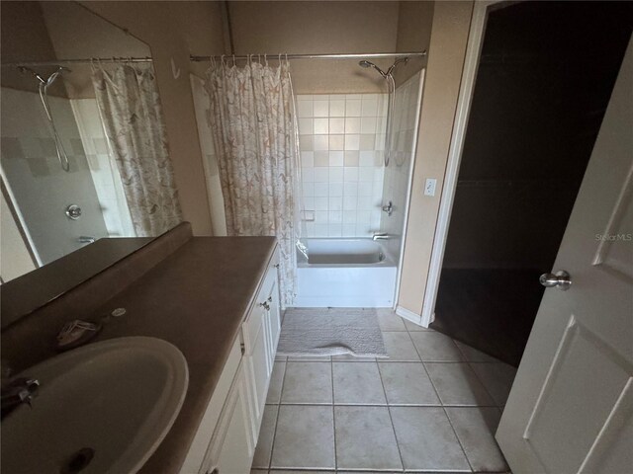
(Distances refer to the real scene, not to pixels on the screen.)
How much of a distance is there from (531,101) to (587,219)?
2.10 metres

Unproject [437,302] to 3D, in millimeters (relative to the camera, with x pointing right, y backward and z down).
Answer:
(1068, -2314, 580)

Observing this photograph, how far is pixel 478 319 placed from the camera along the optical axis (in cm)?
212

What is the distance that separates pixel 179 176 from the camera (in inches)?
60.9

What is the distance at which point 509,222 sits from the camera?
2.58 m

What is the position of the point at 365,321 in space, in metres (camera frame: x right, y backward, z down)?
(0.40, -2.14, 0.69)

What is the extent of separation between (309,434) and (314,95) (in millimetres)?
2536

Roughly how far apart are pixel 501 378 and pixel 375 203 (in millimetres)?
1724

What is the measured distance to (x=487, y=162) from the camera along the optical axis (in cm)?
246

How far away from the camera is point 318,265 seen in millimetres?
2207

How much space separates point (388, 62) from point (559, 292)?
2.18 meters

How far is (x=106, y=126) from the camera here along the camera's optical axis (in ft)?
3.29

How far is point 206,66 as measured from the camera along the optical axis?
192cm

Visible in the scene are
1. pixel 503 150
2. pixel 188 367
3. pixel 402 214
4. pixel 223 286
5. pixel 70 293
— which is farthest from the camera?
pixel 503 150

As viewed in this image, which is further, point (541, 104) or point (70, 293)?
point (541, 104)

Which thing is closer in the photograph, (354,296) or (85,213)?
(85,213)

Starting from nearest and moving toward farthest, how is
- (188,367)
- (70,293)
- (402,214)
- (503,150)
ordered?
(188,367)
(70,293)
(402,214)
(503,150)

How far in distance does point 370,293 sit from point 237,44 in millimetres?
2454

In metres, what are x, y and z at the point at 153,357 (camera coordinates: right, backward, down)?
(-0.42, -0.67, 0.31)

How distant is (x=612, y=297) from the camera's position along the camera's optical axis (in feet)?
2.34

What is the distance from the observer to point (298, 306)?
92.2 inches

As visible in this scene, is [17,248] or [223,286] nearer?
[17,248]

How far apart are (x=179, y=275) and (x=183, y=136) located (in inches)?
37.4
